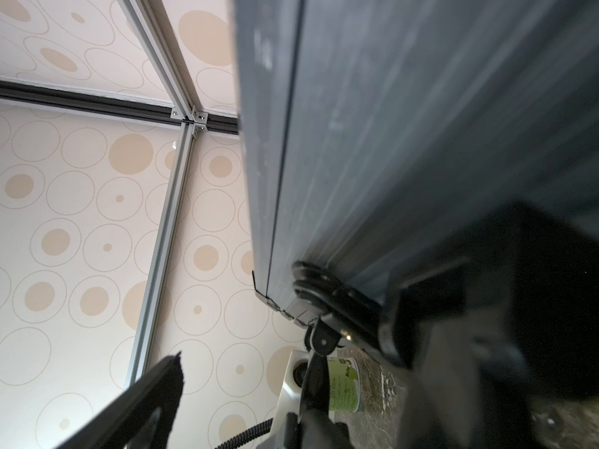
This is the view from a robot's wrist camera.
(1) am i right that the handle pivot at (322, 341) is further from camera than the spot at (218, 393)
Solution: No
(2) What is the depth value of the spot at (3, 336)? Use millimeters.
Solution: 525 millimeters
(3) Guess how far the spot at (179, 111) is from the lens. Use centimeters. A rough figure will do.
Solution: 61 centimeters
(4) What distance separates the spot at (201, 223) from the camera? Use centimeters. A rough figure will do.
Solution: 62 centimeters
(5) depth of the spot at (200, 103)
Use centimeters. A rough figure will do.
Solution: 62 centimeters
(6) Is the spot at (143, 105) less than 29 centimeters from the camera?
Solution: No
